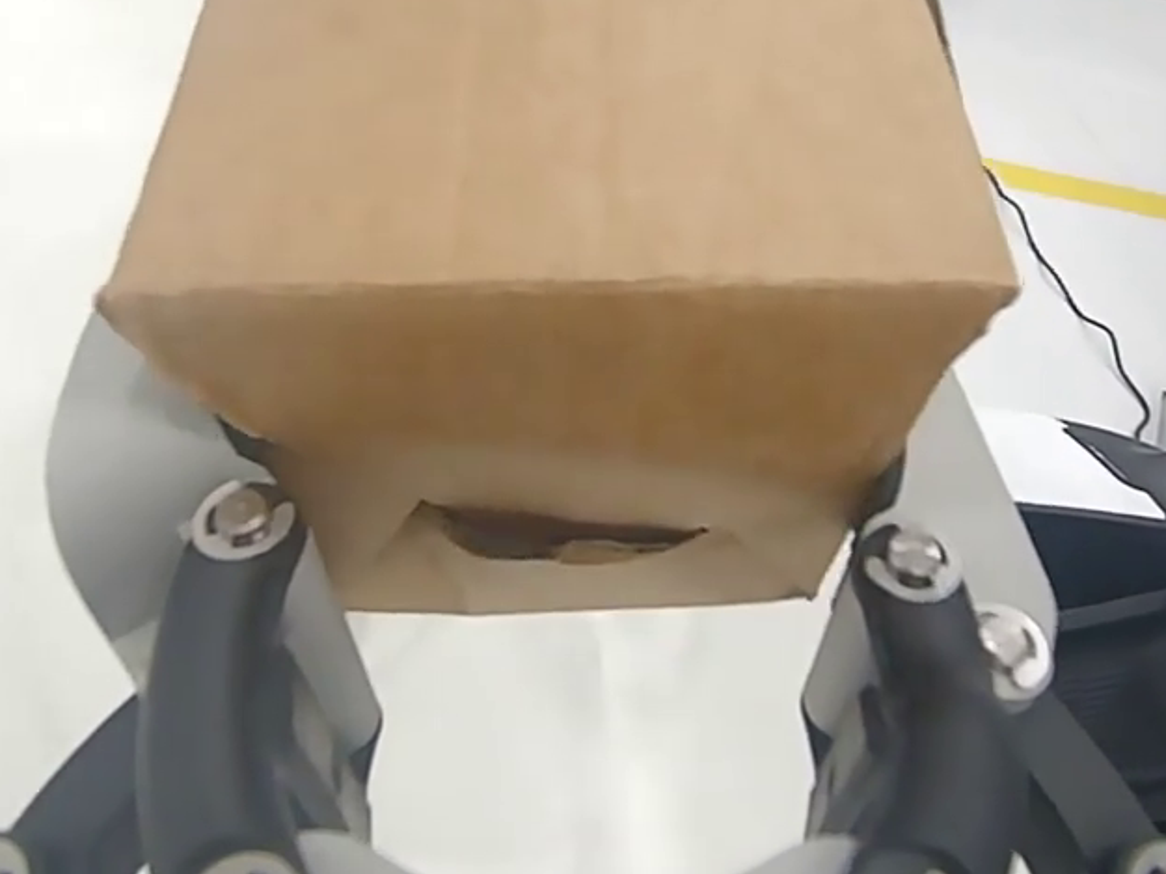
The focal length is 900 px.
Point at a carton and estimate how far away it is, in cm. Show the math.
Location: (561, 112)
Opposite edges: (128, 234), (990, 201)
Apparent span = √((990 − 128)² + (234 − 201)²) = 863 px
Real span ≈ 7.7 cm
Depth = focal length × real span / apparent span = 900 × 7.7 / 863 = 8.0 cm
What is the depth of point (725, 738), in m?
0.29
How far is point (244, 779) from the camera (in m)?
0.07
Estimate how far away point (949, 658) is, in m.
0.08
